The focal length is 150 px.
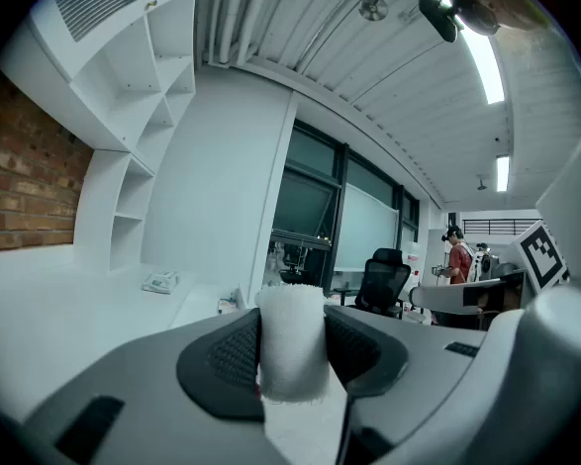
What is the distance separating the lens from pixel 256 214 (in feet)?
3.822

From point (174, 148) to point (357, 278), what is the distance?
2743 mm

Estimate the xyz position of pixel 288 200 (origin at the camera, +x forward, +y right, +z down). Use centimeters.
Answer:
(163.3, -2.1, -35.6)

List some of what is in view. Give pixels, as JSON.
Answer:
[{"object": "person", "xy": [459, 264]}]

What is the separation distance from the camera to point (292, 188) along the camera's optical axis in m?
1.650

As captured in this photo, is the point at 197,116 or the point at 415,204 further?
the point at 415,204

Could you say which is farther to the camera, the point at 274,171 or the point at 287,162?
the point at 287,162

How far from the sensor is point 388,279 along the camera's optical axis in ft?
4.351

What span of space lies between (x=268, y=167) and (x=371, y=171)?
1.901 metres

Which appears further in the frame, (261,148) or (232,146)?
(261,148)

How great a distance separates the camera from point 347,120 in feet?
5.047

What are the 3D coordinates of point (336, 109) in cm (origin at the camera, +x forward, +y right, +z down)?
(144.8, 53.8, -145.1)

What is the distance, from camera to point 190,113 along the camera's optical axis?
2.946 feet

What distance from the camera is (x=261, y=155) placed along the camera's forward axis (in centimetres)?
117.0

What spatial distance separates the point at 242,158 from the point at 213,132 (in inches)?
13.00

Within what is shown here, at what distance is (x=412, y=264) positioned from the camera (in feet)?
5.759

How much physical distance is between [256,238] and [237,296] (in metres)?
0.512

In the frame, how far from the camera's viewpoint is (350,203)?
1.984m
